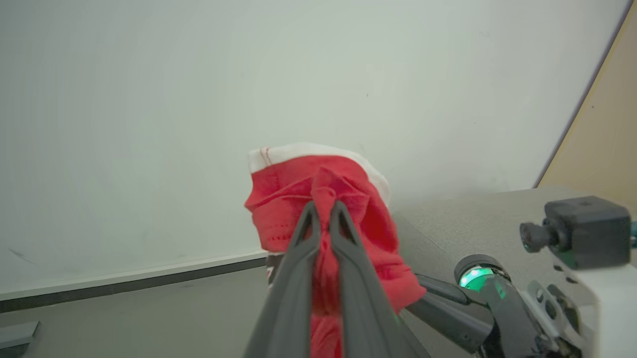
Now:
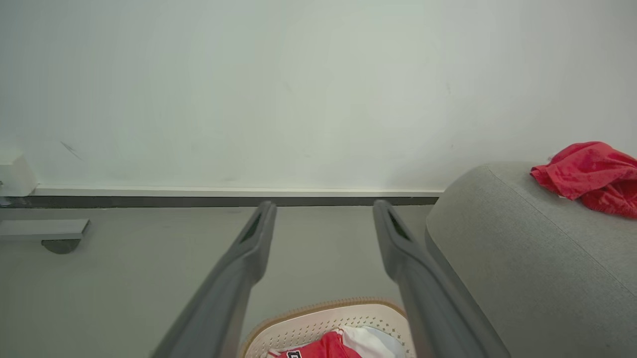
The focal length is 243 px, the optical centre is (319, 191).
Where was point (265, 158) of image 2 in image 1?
[211, 232]
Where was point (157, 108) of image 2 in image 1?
[103, 206]
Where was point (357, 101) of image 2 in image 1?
hidden
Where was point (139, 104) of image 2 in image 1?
[85, 205]
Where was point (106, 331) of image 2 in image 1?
out of view
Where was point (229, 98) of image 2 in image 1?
[171, 188]
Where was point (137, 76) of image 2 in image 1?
[83, 182]
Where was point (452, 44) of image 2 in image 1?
[352, 120]
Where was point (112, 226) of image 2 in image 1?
[62, 323]
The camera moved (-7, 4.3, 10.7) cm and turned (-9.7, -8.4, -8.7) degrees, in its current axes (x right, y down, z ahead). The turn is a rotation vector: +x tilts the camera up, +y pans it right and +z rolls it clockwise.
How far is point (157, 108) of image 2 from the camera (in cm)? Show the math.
Match in image 1: (103, 206)
Lens distortion: too large to triangulate
Depth: about 50.1 cm
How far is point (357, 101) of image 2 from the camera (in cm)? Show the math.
Match in image 1: hidden, so can't triangulate
Depth: about 60.1 cm
